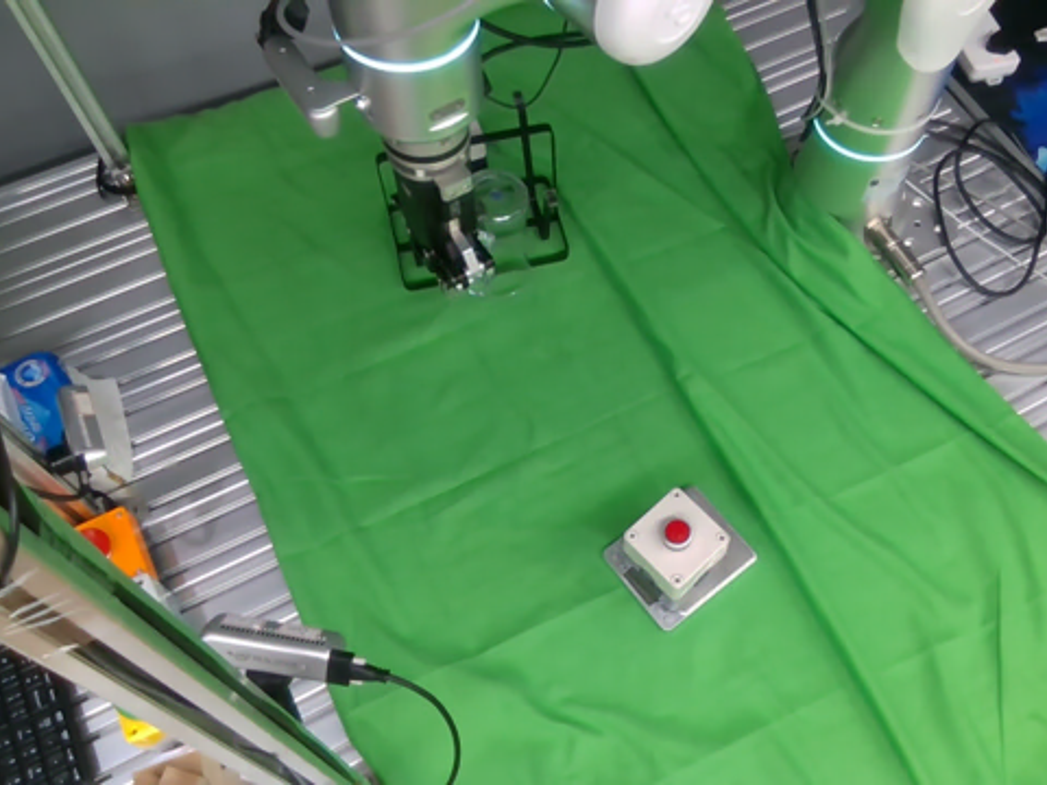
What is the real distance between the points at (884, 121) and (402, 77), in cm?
53.8
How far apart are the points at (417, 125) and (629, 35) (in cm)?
18.1
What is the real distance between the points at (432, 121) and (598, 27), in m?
0.154
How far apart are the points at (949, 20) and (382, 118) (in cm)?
52.1
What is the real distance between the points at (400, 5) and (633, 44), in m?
0.149
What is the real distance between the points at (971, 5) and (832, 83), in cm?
16.4
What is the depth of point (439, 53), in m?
0.678
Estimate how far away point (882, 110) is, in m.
1.011
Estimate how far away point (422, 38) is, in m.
0.661
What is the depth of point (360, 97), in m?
0.722
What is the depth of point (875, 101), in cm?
100.4
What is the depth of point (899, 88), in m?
0.983
